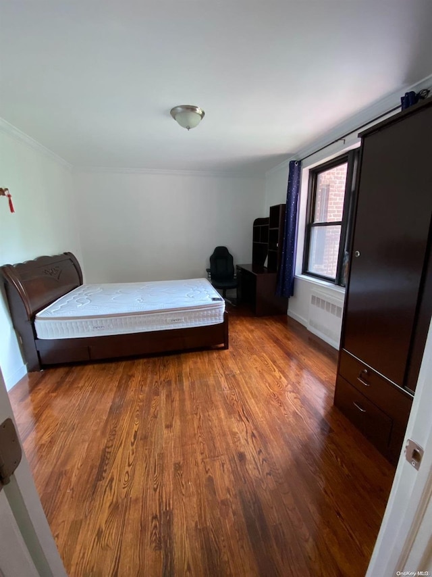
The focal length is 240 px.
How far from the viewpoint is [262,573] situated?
1.00 m

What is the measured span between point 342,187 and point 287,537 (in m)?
3.22

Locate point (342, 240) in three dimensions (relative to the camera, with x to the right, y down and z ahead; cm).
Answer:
(147, -56, 277)

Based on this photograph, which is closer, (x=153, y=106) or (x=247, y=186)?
(x=153, y=106)

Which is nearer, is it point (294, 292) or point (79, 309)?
point (79, 309)

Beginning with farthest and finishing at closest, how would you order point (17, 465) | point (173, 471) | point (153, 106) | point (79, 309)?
point (79, 309), point (153, 106), point (173, 471), point (17, 465)

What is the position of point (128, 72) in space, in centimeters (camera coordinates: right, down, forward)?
(-58, -144, 159)

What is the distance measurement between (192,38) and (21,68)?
3.77ft

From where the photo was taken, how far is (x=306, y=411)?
6.13 ft

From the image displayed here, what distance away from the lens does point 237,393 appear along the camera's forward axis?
2.08m

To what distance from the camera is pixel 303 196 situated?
340 cm

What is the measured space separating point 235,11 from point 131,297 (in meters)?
2.59

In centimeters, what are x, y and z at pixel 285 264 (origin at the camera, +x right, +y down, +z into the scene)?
(105, -36, 359)

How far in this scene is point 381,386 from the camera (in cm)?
148

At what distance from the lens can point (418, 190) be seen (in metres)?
1.21

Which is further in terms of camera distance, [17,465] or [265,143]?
[265,143]

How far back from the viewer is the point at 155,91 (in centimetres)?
180

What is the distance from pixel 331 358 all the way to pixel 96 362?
8.51 feet

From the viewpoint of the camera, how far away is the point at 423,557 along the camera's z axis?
50 centimetres

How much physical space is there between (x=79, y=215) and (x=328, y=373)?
14.2 ft

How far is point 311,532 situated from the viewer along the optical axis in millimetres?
1133

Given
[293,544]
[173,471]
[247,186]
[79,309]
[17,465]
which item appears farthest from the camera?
[247,186]

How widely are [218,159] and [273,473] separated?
3724 millimetres
